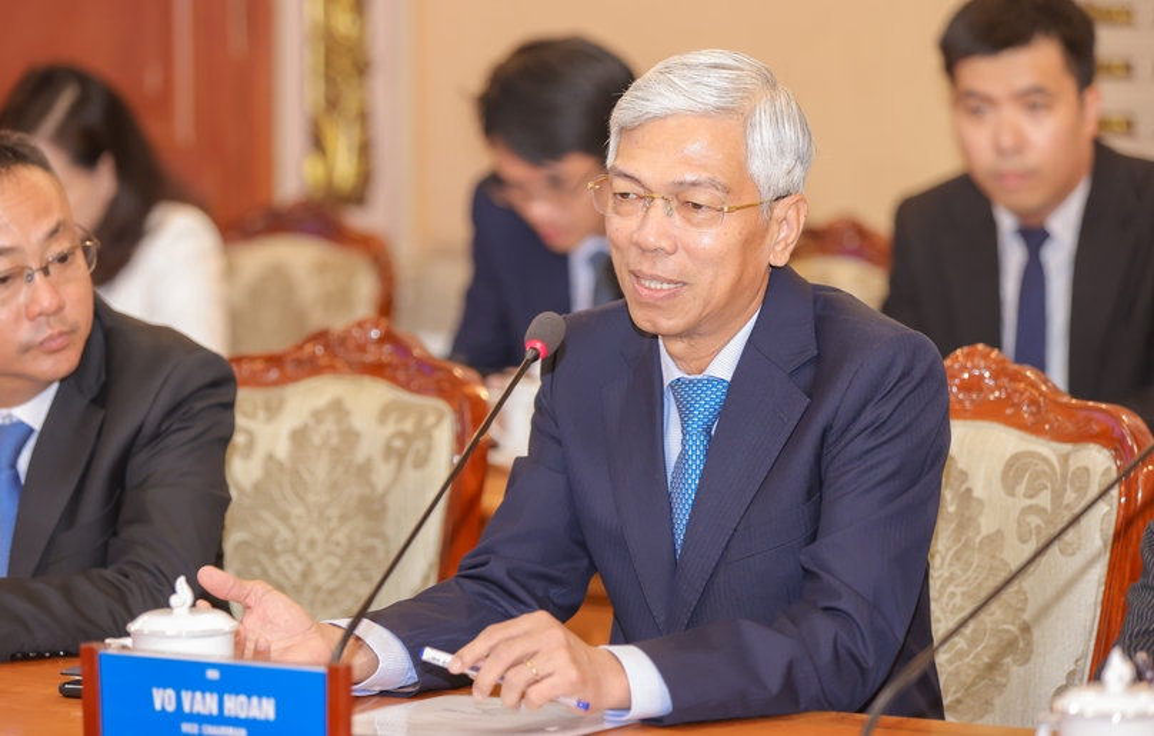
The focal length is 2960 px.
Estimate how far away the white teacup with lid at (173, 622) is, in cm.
209.0
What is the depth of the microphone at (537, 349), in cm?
230.1
